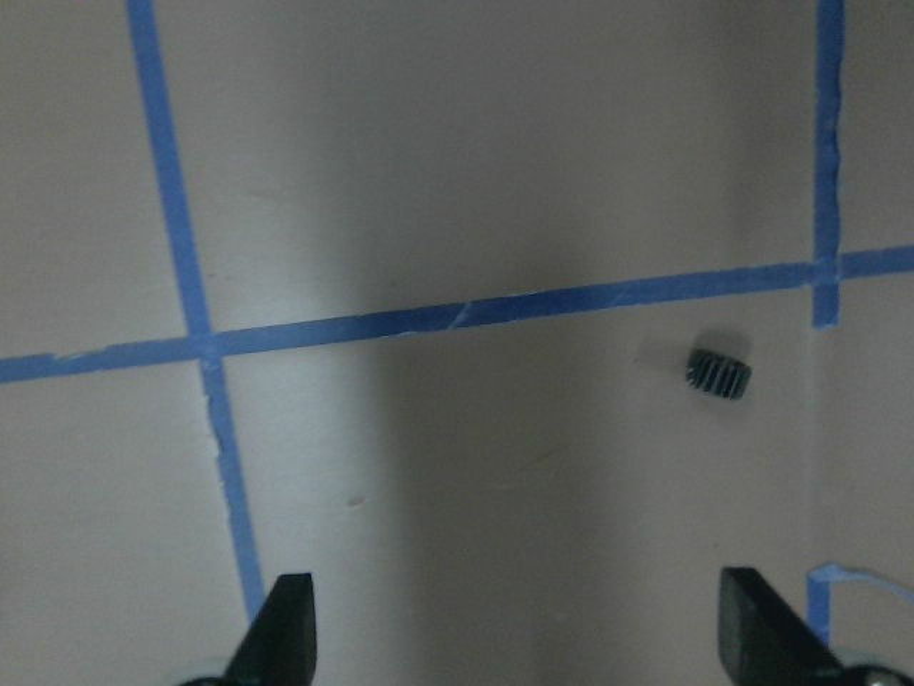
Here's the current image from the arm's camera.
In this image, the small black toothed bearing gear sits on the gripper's right.
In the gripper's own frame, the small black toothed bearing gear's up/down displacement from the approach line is 4 centimeters up.
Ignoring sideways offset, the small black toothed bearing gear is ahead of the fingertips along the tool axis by 10 centimeters.
